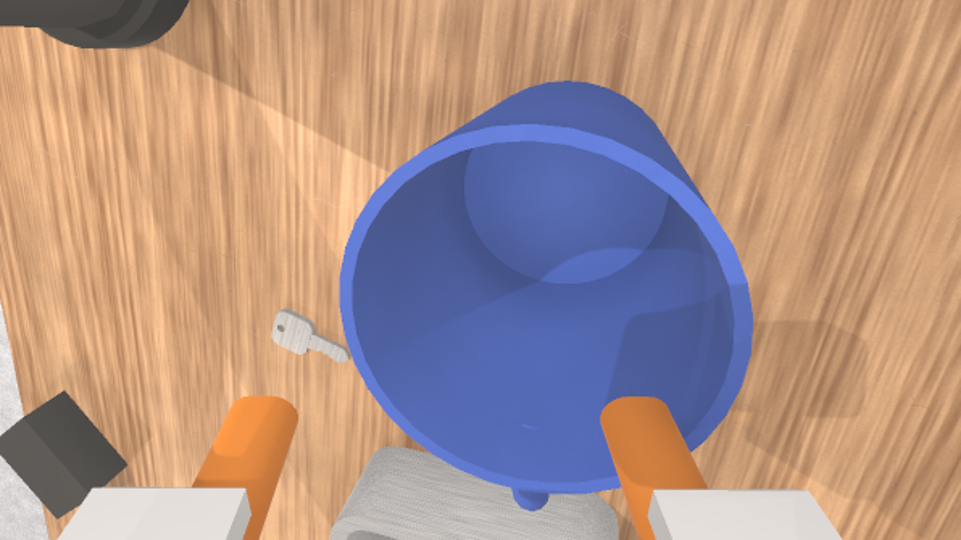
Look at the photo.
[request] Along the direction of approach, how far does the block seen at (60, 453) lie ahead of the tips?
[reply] about 13.5 centimeters
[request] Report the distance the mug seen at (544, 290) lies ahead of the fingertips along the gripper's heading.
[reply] about 9.4 centimeters
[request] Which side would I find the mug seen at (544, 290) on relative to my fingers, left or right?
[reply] right
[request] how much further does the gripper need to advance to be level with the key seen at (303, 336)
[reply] about 12.6 centimeters
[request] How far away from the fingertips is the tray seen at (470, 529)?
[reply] about 14.4 centimeters
